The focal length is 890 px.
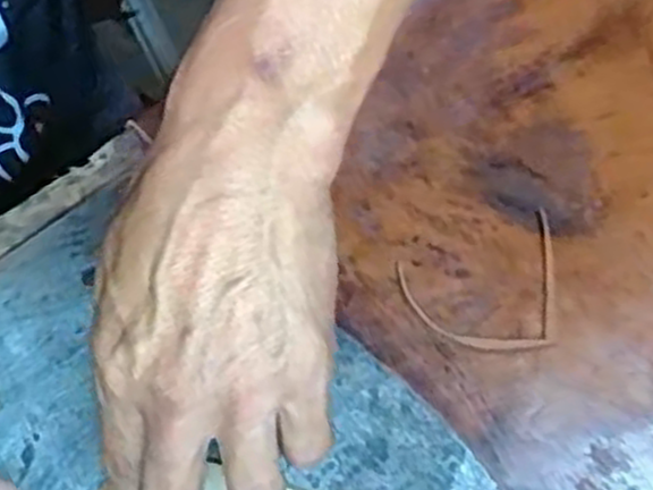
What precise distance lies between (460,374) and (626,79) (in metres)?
0.16

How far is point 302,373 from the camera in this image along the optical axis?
273 millimetres

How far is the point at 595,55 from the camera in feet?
1.35

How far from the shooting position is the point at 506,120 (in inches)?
15.57

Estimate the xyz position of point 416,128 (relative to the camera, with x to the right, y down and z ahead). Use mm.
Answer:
(39, -50, 392)

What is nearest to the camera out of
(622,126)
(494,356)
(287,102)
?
(287,102)

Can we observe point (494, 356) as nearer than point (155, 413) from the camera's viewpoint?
No

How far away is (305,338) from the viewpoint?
0.890ft

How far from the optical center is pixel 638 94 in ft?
1.33

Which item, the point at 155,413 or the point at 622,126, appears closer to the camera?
the point at 155,413

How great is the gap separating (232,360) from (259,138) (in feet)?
0.22

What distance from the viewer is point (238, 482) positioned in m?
0.28

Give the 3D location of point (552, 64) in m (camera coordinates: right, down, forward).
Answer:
(0.101, -0.081, 0.409)

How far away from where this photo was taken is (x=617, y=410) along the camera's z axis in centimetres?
35.5

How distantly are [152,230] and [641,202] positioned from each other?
0.22 meters

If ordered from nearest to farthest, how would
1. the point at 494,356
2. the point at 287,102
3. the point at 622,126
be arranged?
the point at 287,102 < the point at 494,356 < the point at 622,126

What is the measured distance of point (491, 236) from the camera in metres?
0.38

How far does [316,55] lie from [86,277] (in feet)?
0.49

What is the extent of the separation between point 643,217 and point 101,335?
0.772ft

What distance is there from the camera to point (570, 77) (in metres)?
0.41

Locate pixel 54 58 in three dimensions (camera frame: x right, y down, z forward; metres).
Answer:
(-0.162, -0.112, 0.526)

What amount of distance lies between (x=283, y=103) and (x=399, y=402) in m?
0.14

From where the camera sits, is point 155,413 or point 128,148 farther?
point 128,148
